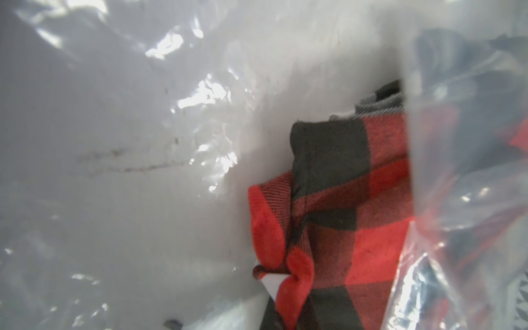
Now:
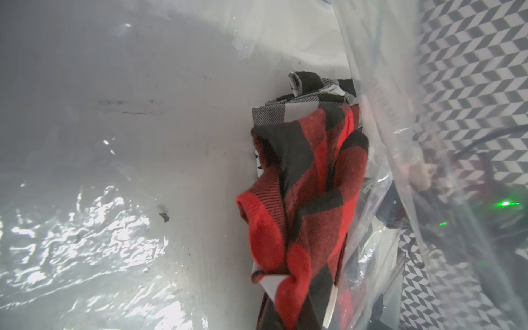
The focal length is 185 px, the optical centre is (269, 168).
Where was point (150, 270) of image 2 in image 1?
out of view
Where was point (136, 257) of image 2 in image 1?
out of view
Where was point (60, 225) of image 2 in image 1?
out of view
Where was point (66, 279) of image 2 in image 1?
out of view
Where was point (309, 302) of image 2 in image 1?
on the gripper
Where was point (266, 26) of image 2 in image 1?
out of view
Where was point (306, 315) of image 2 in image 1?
on the gripper
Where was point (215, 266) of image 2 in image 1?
out of view
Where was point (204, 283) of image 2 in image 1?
out of view
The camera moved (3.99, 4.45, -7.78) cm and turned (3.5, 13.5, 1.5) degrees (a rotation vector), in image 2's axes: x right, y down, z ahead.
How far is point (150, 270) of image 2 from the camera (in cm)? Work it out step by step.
Match in image 1: out of view, so can't triangulate
Estimated depth ≈ 14.5 cm
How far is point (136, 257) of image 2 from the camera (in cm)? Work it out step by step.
Match in image 1: out of view, so can't triangulate
Estimated depth ≈ 13.8 cm
